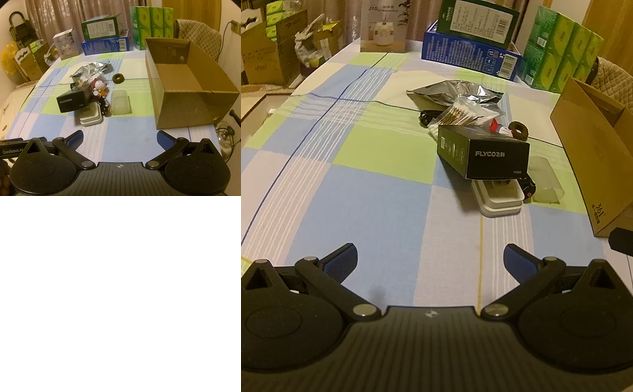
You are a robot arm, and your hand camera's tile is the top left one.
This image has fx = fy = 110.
the small black toy car at column 104, row 106 depth value: 32.1 centimetres.
farther from viewpoint the black FLYCO box at column 73, row 101 vs the silver foil bag at column 91, row 69: The silver foil bag.
the white carton at column 65, row 45 to the white case at column 91, row 115 straight line: 56.3 centimetres.
the white carton at column 65, row 45 behind the white case at column 91, row 115 (depth): 28.8 centimetres.
lens-to-cat figurine at column 99, row 86 distance: 36.6 centimetres.
more distant: the quilted chair at column 198, row 37 or the open cardboard box at column 191, row 93: The quilted chair.
point column 148, row 75 distance from lens: 39.2 centimetres.
farther target (point column 103, row 131, point column 34, row 73): Point column 34, row 73.
